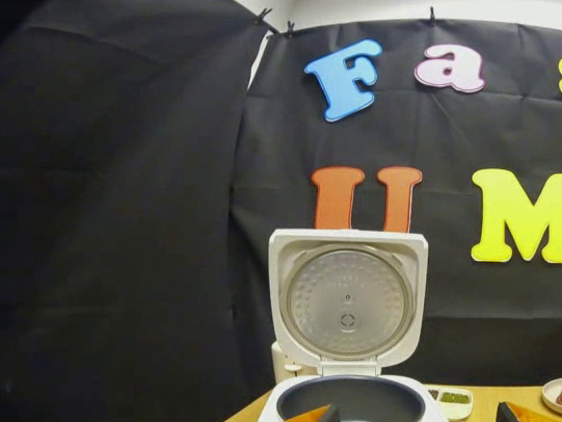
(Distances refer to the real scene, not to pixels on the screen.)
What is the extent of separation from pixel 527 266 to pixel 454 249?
0.203 m

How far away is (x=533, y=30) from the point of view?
2.404 feet

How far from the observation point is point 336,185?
93.9 cm

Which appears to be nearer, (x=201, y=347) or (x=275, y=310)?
(x=275, y=310)

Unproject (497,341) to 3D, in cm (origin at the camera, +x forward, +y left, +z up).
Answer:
(64.2, -52.5, -37.6)

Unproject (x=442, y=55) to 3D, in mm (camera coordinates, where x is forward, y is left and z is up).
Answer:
(870, -432, 586)

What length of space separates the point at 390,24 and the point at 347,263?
39.94 inches

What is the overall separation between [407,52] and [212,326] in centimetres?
110.8

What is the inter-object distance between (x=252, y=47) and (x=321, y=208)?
71.3 centimetres

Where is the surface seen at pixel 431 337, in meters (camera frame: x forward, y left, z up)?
(0.719, -0.366, -0.366)

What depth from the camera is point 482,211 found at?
2.427 feet

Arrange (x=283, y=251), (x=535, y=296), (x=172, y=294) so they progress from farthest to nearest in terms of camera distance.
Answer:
(x=172, y=294) → (x=535, y=296) → (x=283, y=251)

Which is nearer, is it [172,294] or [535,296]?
[535,296]

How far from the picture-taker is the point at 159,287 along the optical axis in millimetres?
811

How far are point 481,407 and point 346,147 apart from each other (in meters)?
0.844

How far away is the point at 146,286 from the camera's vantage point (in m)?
0.784

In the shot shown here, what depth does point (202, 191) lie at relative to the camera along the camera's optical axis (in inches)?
36.96

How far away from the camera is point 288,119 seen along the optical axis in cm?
104.1

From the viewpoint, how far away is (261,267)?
0.959 metres

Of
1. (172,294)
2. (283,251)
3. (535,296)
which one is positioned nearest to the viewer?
(283,251)

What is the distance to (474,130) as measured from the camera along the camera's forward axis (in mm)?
786

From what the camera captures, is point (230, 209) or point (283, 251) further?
point (230, 209)

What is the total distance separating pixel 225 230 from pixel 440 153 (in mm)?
659
